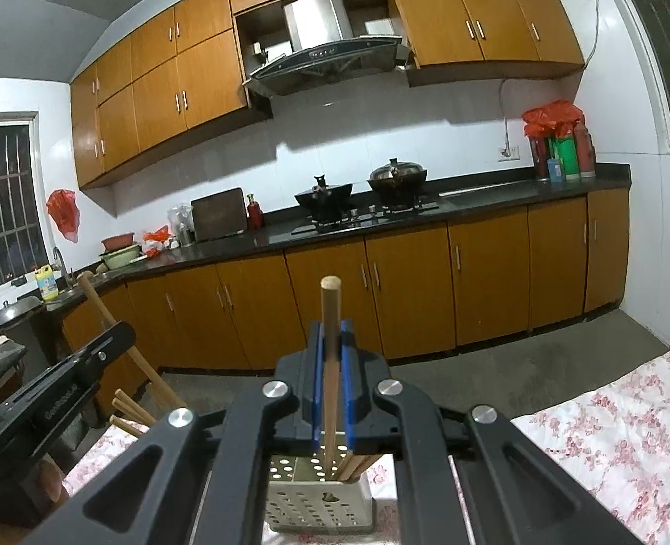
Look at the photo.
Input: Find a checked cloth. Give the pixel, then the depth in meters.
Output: This photo doesn't show any checked cloth.
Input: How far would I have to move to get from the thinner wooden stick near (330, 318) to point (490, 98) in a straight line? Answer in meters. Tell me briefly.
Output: Around 2.06 meters.
